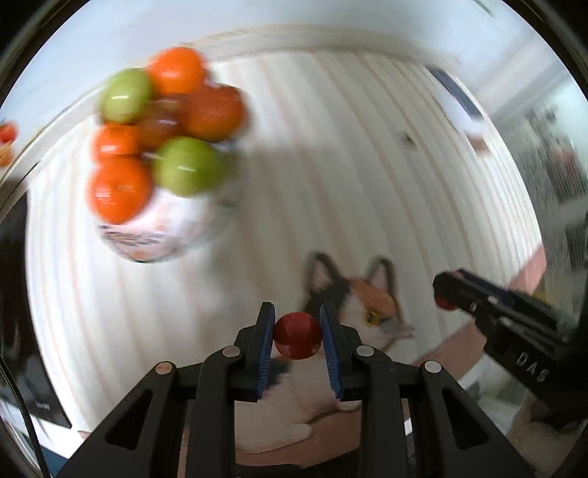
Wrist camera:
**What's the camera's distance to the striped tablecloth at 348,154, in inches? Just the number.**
10.5

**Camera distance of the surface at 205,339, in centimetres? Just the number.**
20.1

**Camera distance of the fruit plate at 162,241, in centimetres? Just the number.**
19.5

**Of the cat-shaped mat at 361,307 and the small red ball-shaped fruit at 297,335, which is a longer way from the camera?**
cat-shaped mat

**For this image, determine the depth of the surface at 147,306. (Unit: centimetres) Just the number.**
19.5

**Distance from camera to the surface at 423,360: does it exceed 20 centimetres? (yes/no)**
Yes

